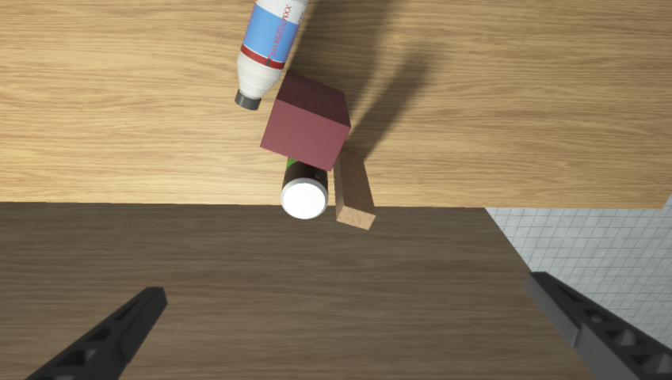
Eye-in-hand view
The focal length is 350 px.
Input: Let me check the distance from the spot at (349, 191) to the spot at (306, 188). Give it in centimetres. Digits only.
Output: 5.7
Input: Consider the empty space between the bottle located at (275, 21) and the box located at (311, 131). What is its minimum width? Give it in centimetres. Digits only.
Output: 0.5
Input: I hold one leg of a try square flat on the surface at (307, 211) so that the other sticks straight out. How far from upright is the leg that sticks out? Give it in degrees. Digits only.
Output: 0
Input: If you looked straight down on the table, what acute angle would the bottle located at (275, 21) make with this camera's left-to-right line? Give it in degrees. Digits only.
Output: 65
